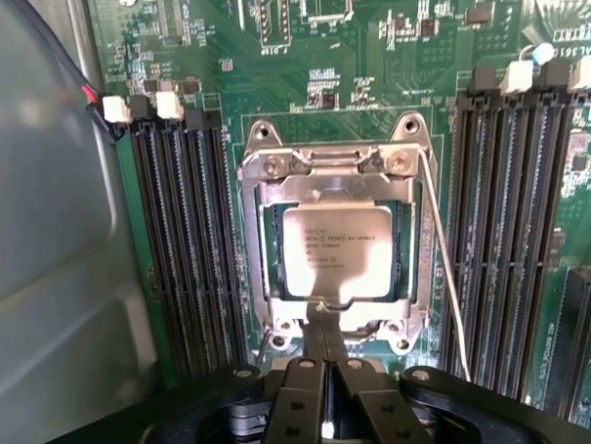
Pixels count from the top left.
The depth of the cpu @ <336, 252> is six inches.
As the crow flies, the point at <132, 363> to the cpu @ <336, 252> is four inches.
Measured point to point, the point at <259, 148> and the point at <45, 369> are four inches apart.
The straight-line distance between the point at <496, 311> and the point at <398, 76> is four inches.
The range from the camera to the point at <132, 363> is seven inches.
In camera coordinates, the point at <398, 76> has a depth of five inches.
The point at <438, 242> and the point at <52, 302> sit about six inches from each other.
